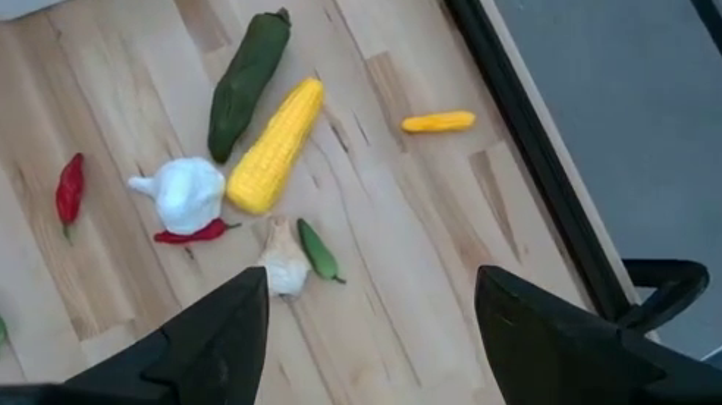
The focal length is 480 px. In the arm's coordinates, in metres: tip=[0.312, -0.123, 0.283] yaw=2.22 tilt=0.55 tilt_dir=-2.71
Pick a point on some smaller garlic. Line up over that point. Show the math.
Smaller garlic: at (283, 272)
Where the gripper would land: (298, 294)
Gap right in the image: about -0.012 m
Gap up in the image: about 0.016 m
Image right, in the arm's axes = (cos(yaw), sin(yaw)) = (cos(2.22), sin(2.22)) = (-0.605, 0.797)
Image up, in the arm's axes = (-sin(yaw), cos(yaw)) = (-0.797, -0.605)
Move = gap right * image right + gap up * image up = -0.012 * (-0.605, 0.797) + 0.016 * (-0.797, -0.605) = (-0.005, -0.019) m
Target = tip + move = (0.312, -0.123) + (-0.005, -0.019) = (0.307, -0.142) m
Distance to move = sqrt((-0.005)^2 + (-0.019)^2) = 0.01965 m
Lined up before moving (within 0.02 m)? 0.01965 < 0.02, so yes
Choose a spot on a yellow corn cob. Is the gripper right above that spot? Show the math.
Yellow corn cob: at (275, 147)
Where the gripper would land: (298, 294)
Gap right in the image: about -0.021 m
Gap up in the image: about 0.111 m
Image right, in the arm's axes = (cos(yaw), sin(yaw)) = (cos(2.22), sin(2.22)) = (-0.605, 0.797)
Image up, in the arm's axes = (-sin(yaw), cos(yaw)) = (-0.797, -0.605)
Move = gap right * image right + gap up * image up = -0.021 * (-0.605, 0.797) + 0.111 * (-0.797, -0.605) = (-0.076, -0.084) m
Target = tip + move = (0.312, -0.123) + (-0.076, -0.084) = (0.236, -0.207) m
Distance to move = sqrt((-0.076)^2 + (-0.084)^2) = 0.113 m
Lined up (within 0.02 m)? 0.113 >= 0.02, so no
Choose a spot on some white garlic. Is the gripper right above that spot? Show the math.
White garlic: at (190, 194)
Where the gripper would land: (298, 294)
Gap right in the image: about -0.080 m
Gap up in the image: about 0.070 m
Image right, in the arm's axes = (cos(yaw), sin(yaw)) = (cos(2.22), sin(2.22)) = (-0.605, 0.797)
Image up, in the arm's axes = (-sin(yaw), cos(yaw)) = (-0.797, -0.605)
Move = gap right * image right + gap up * image up = -0.080 * (-0.605, 0.797) + 0.070 * (-0.797, -0.605) = (-0.007, -0.106) m
Target = tip + move = (0.312, -0.123) + (-0.007, -0.106) = (0.305, -0.229) m
Distance to move = sqrt((-0.007)^2 + (-0.106)^2) = 0.106 m
Lined up (within 0.02 m)? 0.106 >= 0.02, so no
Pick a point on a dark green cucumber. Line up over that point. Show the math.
Dark green cucumber: at (245, 81)
Where the gripper would land: (298, 294)
Gap right in the image: about -0.045 m
Gap up in the image: about 0.165 m
Image right, in the arm's axes = (cos(yaw), sin(yaw)) = (cos(2.22), sin(2.22)) = (-0.605, 0.797)
Image up, in the arm's axes = (-sin(yaw), cos(yaw)) = (-0.797, -0.605)
Move = gap right * image right + gap up * image up = -0.045 * (-0.605, 0.797) + 0.165 * (-0.797, -0.605) = (-0.104, -0.136) m
Target = tip + move = (0.312, -0.123) + (-0.104, -0.136) = (0.208, -0.259) m
Distance to move = sqrt((-0.104)^2 + (-0.136)^2) = 0.171 m
Lined up before moving (within 0.02 m)? 0.171 >= 0.02, so no
